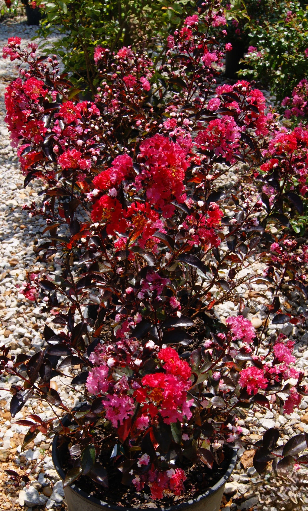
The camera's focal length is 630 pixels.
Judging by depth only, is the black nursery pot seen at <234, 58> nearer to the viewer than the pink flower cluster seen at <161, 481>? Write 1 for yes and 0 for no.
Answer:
0
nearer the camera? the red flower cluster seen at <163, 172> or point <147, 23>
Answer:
The red flower cluster seen at <163, 172>.
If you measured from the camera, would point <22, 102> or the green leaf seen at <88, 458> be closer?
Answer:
The green leaf seen at <88, 458>.
